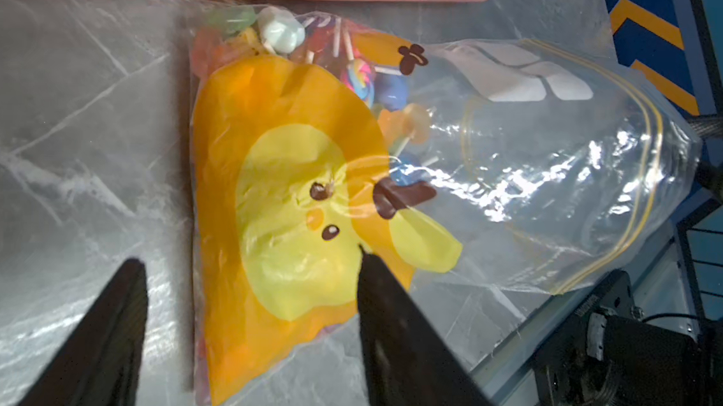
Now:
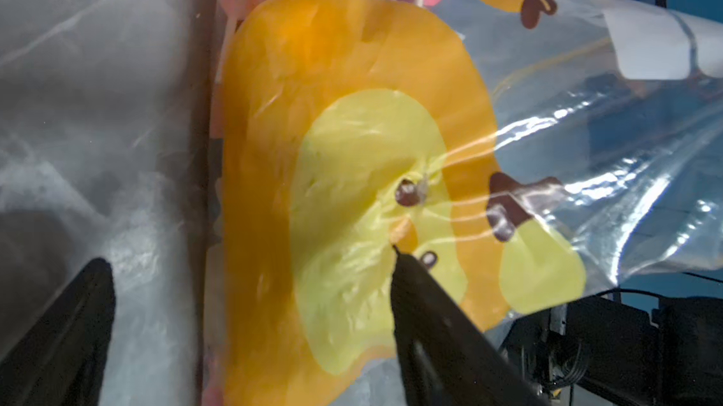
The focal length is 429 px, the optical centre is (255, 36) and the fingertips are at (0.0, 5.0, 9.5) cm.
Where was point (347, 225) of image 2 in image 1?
[274, 214]
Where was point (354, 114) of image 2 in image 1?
[278, 141]
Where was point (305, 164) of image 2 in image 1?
[244, 175]
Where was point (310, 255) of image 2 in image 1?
[250, 236]
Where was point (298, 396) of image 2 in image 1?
[254, 333]
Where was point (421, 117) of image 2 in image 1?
[326, 141]
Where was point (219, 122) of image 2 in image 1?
[193, 150]
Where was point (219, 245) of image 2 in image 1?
[197, 233]
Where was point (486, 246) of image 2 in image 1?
[376, 223]
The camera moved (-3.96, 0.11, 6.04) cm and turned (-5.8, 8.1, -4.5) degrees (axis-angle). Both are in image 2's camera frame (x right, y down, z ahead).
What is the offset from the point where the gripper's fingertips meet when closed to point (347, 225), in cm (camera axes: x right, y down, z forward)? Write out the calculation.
Same point in image 1: (274, 214)
Lens distortion: small
With the camera's turn undone = (274, 214) rotated by (5.8, -8.1, 4.5) degrees = (202, 164)
Parallax in x = 202 - 347 = -145 px
Pixels from centre = 202 - 255 = -53 px
Depth = (focal length · move right - pixels from centre · move ahead) / parallax = (429 · (-3.96) - (-53) · 6.04) / (-145) = (-1698.84 - (-320.12)) / (-145) = -1378.72 / (-145) = 9.5 cm
Right of the camera ≈ 2.0 cm
Down from the camera ≈ 3.9 cm
Offset = (right, down, depth) - fingertips = (2.0, 3.9, 9.5) - (0.0, 5.0, 9.5) = (2.0, -1.1, 0.0) cm
Between the fingers? maybe
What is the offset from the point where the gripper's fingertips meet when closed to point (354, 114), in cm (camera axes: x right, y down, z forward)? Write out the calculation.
Same point in image 1: (278, 141)
Lens distortion: small
With the camera's turn undone = (278, 141) rotated by (5.8, -8.1, 4.5) degrees = (211, 95)
Parallax in x = 211 - 354 = -143 px
Pixels from centre = 211 - 255 = -44 px
Depth = (focal length · move right - pixels from centre · move ahead) / parallax = (429 · (-3.96) - (-44) · 6.04) / (-143) = (-1698.84 - (-265.76)) / (-143) = -1433.08 / (-143) = 10.0 cm
Right of the camera = (x - centre x) · depth / focal length = (354 - 255) · 10.0 / 429 = 2.3 cm
Down from the camera = (y - centre y) · depth / focal length = (114 - 36) · 10.0 / 429 = 1.8 cm
Offset = (right, down, depth) - fingertips = (2.3, 1.8, 10.0) - (0.0, 5.0, 9.5) = (2.3, -3.2, 0.5) cm
Between the fingers? no
